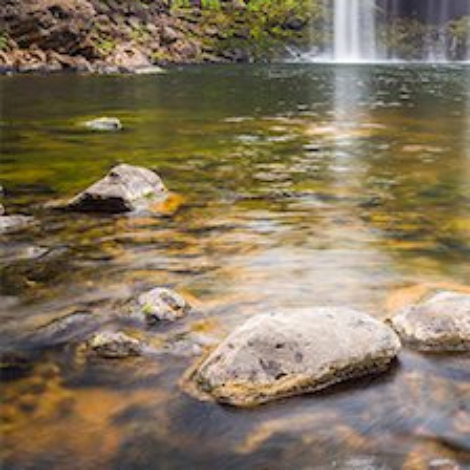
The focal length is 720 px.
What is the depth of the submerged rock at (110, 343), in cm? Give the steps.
Endpoints: (85, 345), (142, 345)
Actual size ≈ 23.7 cm
Size in pixels = 142 - 85 = 57 px
Depth = focal length · actual size / size in pixels = 720 · 23.7 / 57 = 299.4 cm
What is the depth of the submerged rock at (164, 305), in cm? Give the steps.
Endpoints: (136, 304), (191, 304)
Actual size ≈ 25.0 cm
Size in pixels = 191 - 136 = 55 px
Depth = focal length · actual size / size in pixels = 720 · 25.0 / 55 = 327.3 cm
